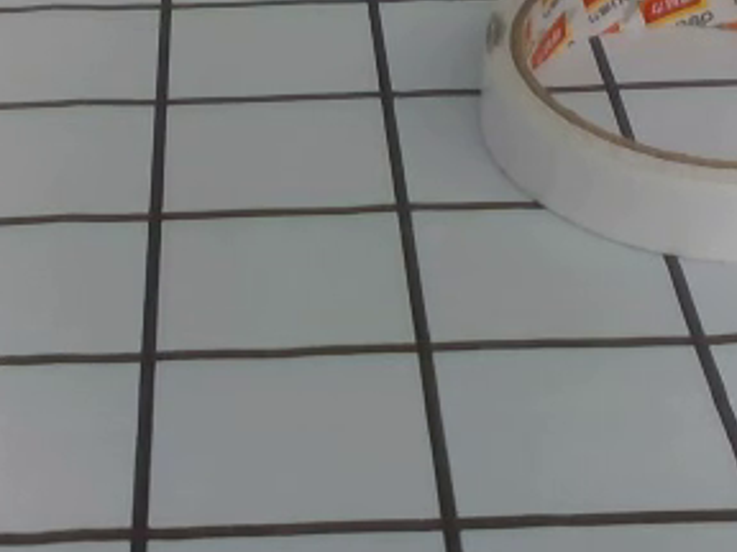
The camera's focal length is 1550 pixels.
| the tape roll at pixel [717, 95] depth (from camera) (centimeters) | 35.0 |
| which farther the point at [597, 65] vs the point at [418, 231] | point at [597, 65] |
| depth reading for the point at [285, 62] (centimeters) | 36.0 |
